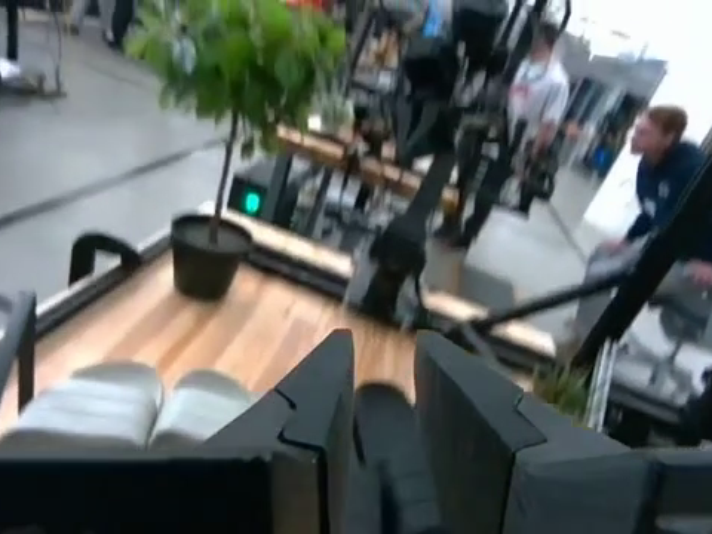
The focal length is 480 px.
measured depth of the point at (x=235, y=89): 0.5 metres.
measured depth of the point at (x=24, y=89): 3.5 metres.
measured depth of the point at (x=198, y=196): 3.0 metres.
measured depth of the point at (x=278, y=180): 2.1 metres.
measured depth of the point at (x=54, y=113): 3.4 metres.
